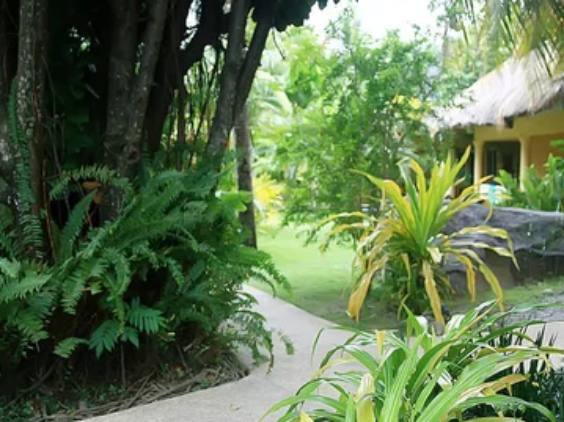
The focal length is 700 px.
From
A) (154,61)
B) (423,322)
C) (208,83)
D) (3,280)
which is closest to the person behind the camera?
(423,322)

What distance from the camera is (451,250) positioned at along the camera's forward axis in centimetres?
603

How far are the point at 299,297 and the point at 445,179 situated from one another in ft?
7.44

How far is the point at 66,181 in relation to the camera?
13.1 feet

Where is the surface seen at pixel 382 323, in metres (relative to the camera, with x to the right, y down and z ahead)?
(0.89, 1.00, 6.17)

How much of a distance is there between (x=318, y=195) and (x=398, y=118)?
1337 millimetres

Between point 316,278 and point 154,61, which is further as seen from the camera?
point 316,278

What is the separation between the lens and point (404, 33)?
894cm

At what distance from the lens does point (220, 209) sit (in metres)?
4.61

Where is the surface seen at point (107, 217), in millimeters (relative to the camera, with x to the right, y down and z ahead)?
(-1152, 42, 4593)

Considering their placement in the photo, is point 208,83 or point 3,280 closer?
point 3,280

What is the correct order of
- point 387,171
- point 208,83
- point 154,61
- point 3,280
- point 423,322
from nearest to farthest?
point 423,322
point 3,280
point 154,61
point 208,83
point 387,171

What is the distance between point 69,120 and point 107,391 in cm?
182

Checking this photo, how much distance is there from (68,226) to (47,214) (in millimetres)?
162

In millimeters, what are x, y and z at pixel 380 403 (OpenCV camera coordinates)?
(364, 711, 2549)

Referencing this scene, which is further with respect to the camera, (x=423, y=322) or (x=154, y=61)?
(x=154, y=61)

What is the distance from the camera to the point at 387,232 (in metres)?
5.99

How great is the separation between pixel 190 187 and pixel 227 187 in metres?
2.95

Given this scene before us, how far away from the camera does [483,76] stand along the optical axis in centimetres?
1773

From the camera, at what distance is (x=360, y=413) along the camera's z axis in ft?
7.05

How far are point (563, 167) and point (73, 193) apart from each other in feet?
26.7

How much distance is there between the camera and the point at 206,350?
4.69 m

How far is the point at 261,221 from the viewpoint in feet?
51.8
